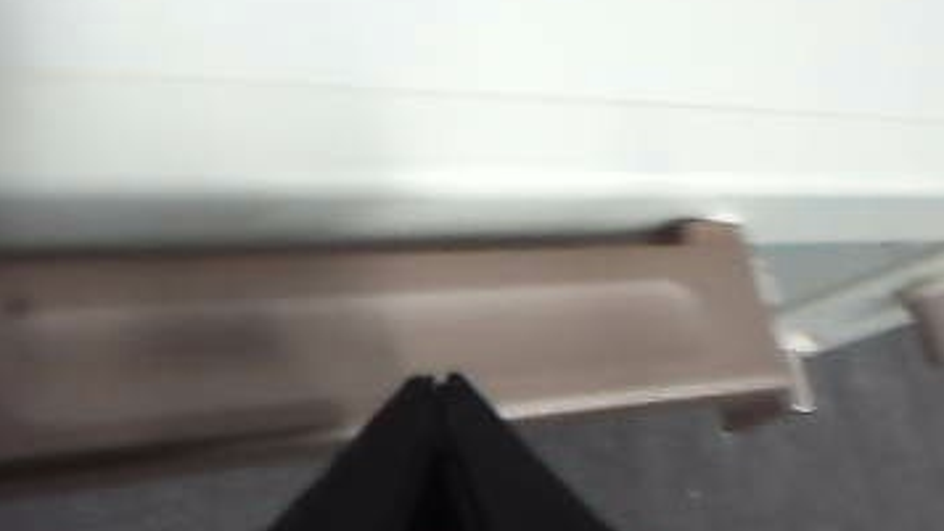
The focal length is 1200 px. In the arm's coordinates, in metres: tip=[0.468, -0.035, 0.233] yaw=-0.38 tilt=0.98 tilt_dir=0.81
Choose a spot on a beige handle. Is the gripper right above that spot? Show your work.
Beige handle: at (286, 360)
Going straight down, the gripper lands at: (401, 484)
Gap right in the image ≈ -0.011 m
Gap up in the image ≈ 0.015 m
Image right, in the arm's axes = (cos(yaw), sin(yaw)) = (cos(-0.38), sin(-0.38)) = (0.929, -0.371)
Image up, in the arm's axes = (-sin(yaw), cos(yaw)) = (0.371, 0.929)
Move = gap right * image right + gap up * image up = -0.011 * (0.929, -0.371) + 0.015 * (0.371, 0.929) = (-0.005, 0.018) m
New position = tip + move = (0.468, -0.035) + (-0.005, 0.018) = (0.463, -0.017) m
Distance to move = sqrt((-0.005)^2 + 0.018^2) = 0.019 m
Lined up (within 0.02 m)? 0.019 < 0.02, so yes
